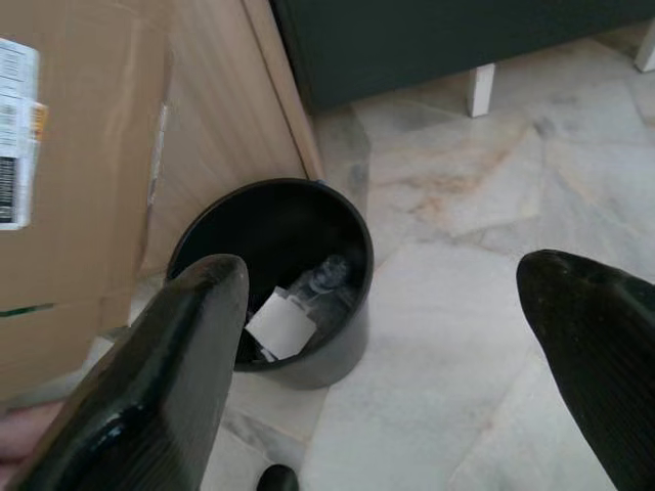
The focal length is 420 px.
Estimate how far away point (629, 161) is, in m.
0.828
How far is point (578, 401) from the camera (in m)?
0.081
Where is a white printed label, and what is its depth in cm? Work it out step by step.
Position in the image: (15, 132)
Edge pixels: (19, 45), (19, 228)
Span in pixels = 228 - 45 = 183 px
Physical span: about 9.6 cm
Depth = focal length * physical span / span in pixels = 420 * 9.6 / 183 = 22.0 cm
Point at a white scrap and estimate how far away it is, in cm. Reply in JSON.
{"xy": [279, 321], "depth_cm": 70.8}
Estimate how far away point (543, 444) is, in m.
0.625
